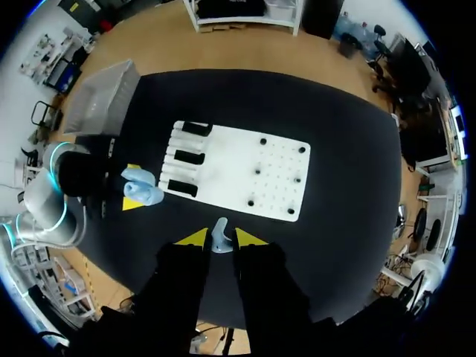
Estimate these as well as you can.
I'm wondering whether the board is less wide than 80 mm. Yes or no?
No
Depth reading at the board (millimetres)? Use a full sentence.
The camera is separated from the board by 299 mm.
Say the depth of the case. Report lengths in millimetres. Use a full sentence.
The case appears at a camera distance of 168 mm.
